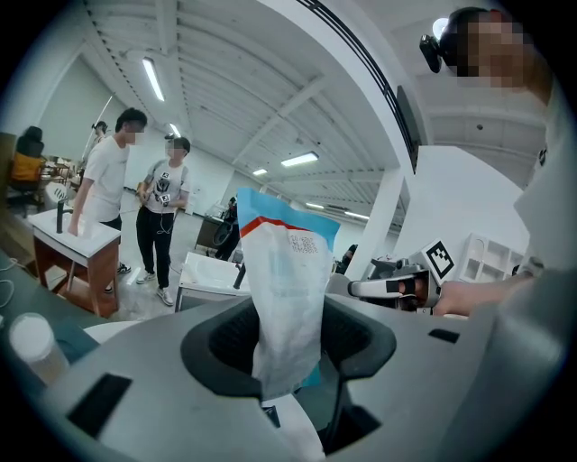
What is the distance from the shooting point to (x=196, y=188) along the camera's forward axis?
508.6cm

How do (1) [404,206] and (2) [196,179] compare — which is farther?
(2) [196,179]

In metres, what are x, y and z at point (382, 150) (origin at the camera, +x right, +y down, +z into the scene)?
(1.337, -1.108, 1.552)

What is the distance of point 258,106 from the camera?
194.8cm

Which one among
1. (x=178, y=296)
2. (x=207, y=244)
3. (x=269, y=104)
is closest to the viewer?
(x=178, y=296)

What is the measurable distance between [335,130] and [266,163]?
3.33 meters

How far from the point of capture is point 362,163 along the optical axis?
247.7 centimetres

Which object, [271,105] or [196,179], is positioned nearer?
[271,105]

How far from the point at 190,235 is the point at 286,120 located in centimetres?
365.6

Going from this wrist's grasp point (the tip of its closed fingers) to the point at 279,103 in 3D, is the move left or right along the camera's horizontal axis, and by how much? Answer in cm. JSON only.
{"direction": "left", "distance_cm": 13.8}

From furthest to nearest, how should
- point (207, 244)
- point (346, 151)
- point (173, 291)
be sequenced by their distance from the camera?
point (207, 244), point (346, 151), point (173, 291)

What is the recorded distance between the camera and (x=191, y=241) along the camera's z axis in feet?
10.03

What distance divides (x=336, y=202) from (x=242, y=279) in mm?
5104

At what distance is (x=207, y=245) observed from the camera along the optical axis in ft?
9.27

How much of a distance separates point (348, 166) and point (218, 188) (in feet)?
17.20

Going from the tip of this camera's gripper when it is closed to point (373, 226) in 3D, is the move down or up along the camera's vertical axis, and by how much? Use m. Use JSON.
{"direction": "up", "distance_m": 0.089}

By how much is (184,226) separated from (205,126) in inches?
123.75

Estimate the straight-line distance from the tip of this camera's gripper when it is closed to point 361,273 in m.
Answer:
1.94

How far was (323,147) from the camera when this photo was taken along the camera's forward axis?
2576 millimetres

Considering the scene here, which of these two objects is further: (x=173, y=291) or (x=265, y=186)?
(x=265, y=186)

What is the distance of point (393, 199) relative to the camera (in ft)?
5.59

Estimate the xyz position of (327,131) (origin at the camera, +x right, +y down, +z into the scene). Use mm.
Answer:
(691, -1697, 2044)

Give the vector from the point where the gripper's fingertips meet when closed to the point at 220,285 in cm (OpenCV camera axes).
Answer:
(-44.5, 31.7, 68.7)

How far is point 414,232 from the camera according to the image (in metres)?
2.02

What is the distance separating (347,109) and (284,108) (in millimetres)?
895

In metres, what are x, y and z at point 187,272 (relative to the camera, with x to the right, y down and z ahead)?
(-0.639, 0.279, 0.741)

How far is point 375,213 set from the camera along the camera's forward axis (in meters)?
1.81
